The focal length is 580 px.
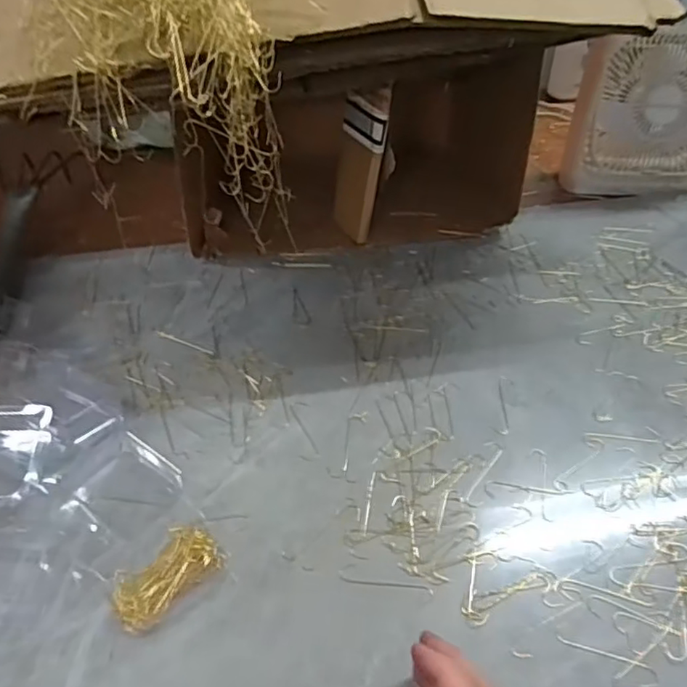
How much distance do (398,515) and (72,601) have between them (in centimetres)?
22.6

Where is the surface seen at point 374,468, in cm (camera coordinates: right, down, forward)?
(2.4, 9.8, 44.5)

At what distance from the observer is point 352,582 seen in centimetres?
38.1

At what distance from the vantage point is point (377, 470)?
17.42 inches

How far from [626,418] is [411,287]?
0.25 m

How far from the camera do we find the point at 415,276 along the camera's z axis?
62.2cm

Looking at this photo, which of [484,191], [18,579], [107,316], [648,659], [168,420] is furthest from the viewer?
[484,191]

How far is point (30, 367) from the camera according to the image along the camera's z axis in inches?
21.14

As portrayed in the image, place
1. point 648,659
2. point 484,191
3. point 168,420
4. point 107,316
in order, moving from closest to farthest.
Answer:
point 648,659
point 168,420
point 107,316
point 484,191

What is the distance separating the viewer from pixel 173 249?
0.68m

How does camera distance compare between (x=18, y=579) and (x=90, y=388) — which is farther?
(x=90, y=388)

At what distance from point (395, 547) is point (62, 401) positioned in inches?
11.99

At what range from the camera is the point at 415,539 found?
40.0 centimetres

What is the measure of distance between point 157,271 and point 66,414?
0.676ft

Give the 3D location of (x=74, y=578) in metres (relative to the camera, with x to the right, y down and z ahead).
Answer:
(-0.183, 0.161, 0.399)

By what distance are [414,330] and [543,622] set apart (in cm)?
29.0

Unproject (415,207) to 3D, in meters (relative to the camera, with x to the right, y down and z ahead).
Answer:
(0.087, -0.160, 0.711)

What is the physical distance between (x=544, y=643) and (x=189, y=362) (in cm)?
37.6

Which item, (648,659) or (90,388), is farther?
(90,388)

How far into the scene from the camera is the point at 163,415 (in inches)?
19.68

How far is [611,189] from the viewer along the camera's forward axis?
0.77m

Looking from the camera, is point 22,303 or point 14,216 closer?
point 22,303

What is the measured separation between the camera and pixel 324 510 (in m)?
0.42
